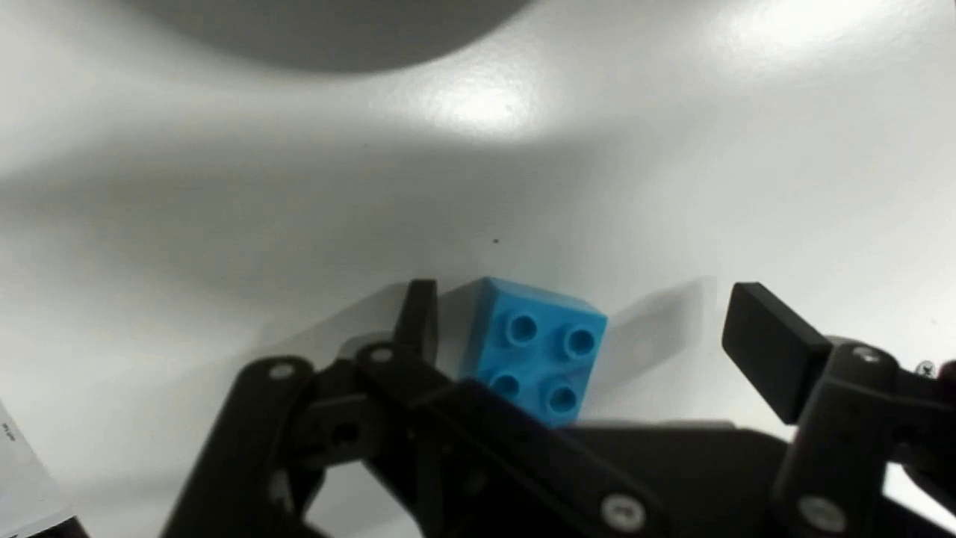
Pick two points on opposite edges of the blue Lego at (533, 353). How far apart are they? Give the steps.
Physical span ≈ 3.4 cm
Edges: (471, 334), (591, 371)
Apparent span = √((591 - 471)² + (371 - 334)²) = 126 px
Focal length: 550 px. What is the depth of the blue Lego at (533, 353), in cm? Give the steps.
Distance from the camera = focal length × physical span / apparent span = 550 × 3.4 / 126 = 14.8 cm
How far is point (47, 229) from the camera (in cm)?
14.3
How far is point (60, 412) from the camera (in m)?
0.15
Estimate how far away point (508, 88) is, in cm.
15.4
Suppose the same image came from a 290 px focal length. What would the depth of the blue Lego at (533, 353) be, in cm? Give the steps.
Distance from the camera = focal length × physical span / apparent span = 290 × 3.4 / 126 = 7.8 cm
